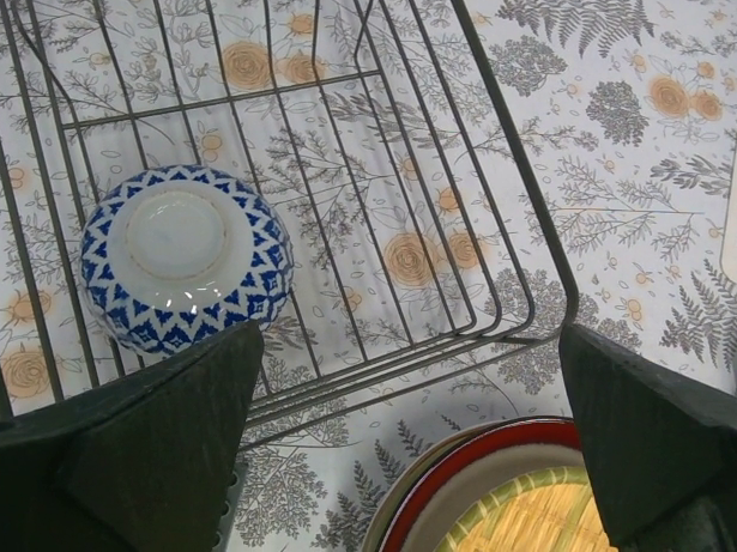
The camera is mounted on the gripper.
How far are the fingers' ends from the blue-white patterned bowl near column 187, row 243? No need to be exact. Distance from the claw tips to the blue-white patterned bowl near column 187, row 243 is estimated at 15 cm.
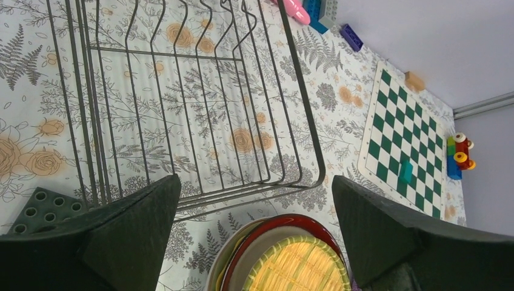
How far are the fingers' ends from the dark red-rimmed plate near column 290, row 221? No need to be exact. Distance from the claw tips to the dark red-rimmed plate near column 290, row 221 is estimated at 20 cm.
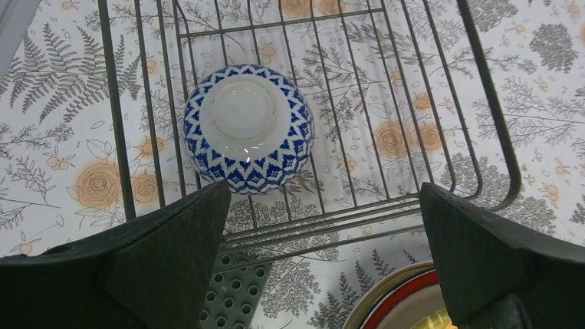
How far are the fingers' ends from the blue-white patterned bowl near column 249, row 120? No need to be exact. Distance from the claw tips to the blue-white patterned bowl near column 249, row 120 is estimated at 12 cm.
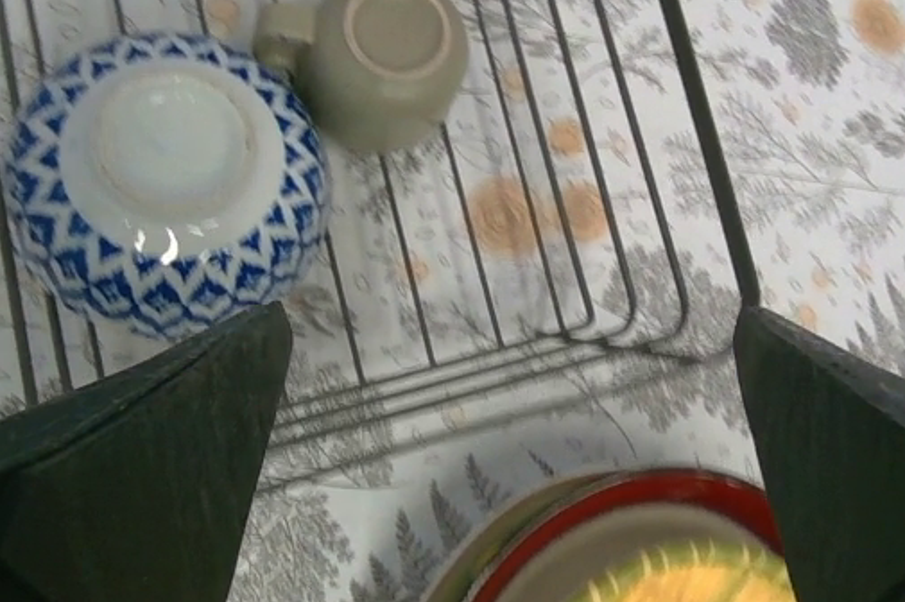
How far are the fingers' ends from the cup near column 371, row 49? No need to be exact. Distance from the claw tips to the cup near column 371, row 49 is estimated at 16 cm.
